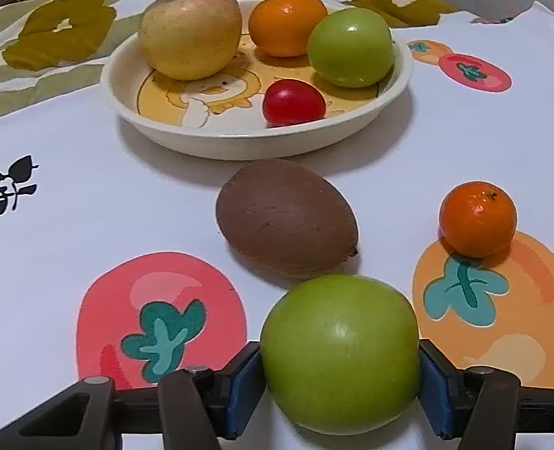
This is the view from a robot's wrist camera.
Out of the point at (x=426, y=352) and the point at (x=300, y=99), closest to the camera is the point at (x=426, y=352).
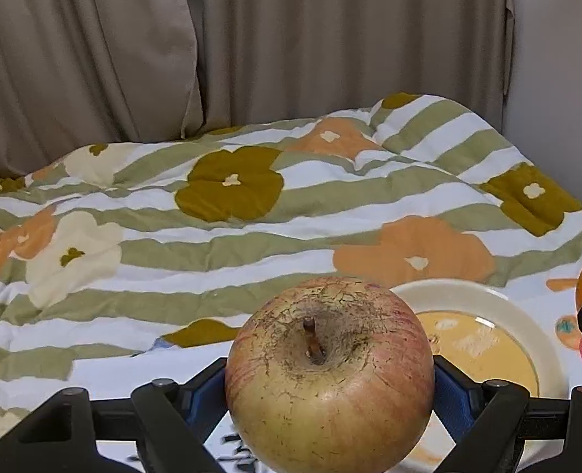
Out of the point at (x=306, y=209) and the point at (x=152, y=124), closest to the camera is the point at (x=306, y=209).
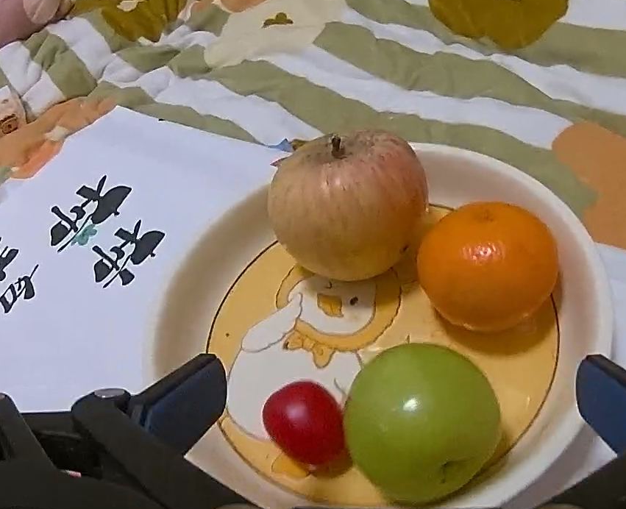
Out of the point at (x=129, y=43) and the point at (x=596, y=42), closest to the camera is the point at (x=596, y=42).
